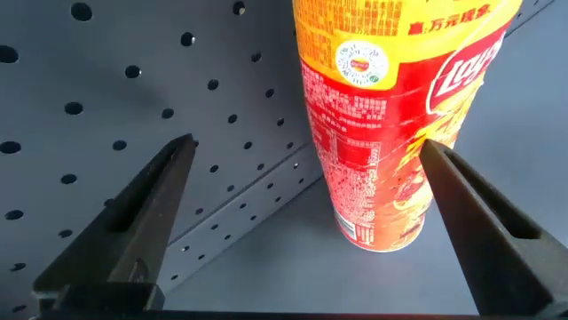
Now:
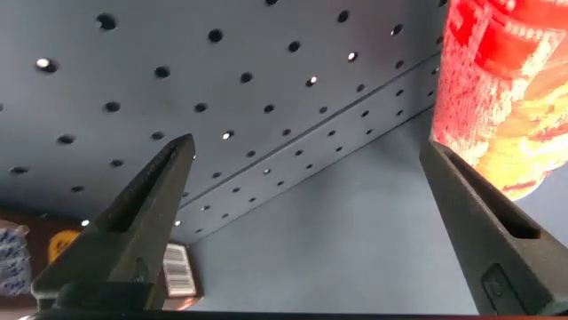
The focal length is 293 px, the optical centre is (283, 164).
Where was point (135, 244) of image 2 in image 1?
on the gripper
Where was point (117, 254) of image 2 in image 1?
on the gripper
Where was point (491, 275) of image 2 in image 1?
on the gripper
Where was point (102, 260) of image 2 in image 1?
on the gripper
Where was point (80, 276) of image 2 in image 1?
on the gripper
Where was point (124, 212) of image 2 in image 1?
on the gripper
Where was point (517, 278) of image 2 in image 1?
on the gripper
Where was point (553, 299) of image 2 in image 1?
on the gripper
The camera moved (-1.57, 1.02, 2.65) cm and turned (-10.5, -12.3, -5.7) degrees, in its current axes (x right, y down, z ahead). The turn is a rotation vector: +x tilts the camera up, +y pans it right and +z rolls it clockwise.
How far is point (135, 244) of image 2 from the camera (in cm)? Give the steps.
Same point in image 1: it moves with the camera, so can't triangulate
Depth by eye ~ 7.7 cm
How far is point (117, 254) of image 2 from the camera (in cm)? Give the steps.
Same point in image 1: it moves with the camera, so can't triangulate
Depth by eye ~ 7.1 cm
